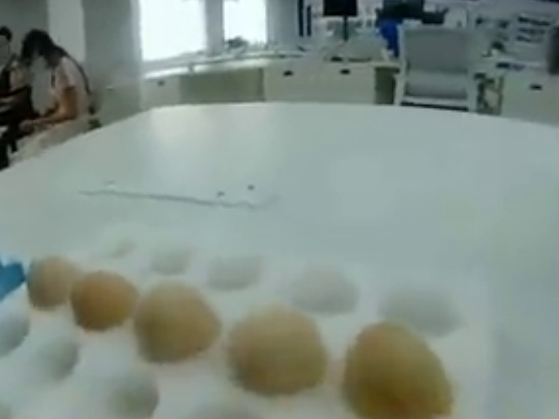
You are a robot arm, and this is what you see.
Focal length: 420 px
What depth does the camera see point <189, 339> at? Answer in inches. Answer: 6.6 inches
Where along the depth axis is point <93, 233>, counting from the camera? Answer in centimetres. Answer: 38.5 centimetres
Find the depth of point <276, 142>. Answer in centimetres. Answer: 62.9 centimetres
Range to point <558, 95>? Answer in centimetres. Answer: 189.9 centimetres
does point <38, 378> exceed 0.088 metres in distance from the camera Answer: Yes
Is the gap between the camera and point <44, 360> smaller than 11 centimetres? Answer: No
